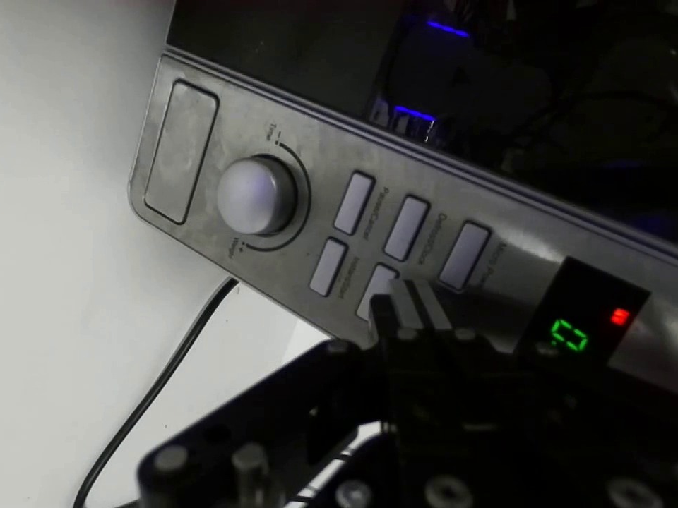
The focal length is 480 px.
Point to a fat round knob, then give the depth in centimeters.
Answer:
[253, 196], 18.2 centimeters

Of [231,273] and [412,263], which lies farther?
[231,273]

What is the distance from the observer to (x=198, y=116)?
0.20 meters

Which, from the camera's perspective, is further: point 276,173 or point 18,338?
point 18,338

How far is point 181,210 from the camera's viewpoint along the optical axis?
213 mm

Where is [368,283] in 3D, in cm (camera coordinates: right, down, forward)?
(1.1, 1.1, 17.8)

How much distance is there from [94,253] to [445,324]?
19.1 centimetres

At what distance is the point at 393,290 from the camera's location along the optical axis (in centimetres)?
15.7

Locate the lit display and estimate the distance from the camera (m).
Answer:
(585, 311), 0.151 m

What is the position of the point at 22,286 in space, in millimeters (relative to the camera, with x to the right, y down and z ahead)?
(-146, 15, 216)

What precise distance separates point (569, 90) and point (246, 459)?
0.13m

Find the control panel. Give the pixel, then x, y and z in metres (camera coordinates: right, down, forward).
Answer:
[433, 186], at (0.032, -0.023, 0.165)

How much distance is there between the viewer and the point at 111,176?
0.753 feet

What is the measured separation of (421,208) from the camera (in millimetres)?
166

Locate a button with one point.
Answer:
(377,284)

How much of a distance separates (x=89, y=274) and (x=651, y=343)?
244mm

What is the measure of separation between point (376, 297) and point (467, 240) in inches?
1.42

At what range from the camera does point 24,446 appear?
10.42 inches

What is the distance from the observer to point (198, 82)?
0.20 m

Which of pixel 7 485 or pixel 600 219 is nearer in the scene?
pixel 600 219

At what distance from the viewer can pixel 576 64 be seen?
14.4cm
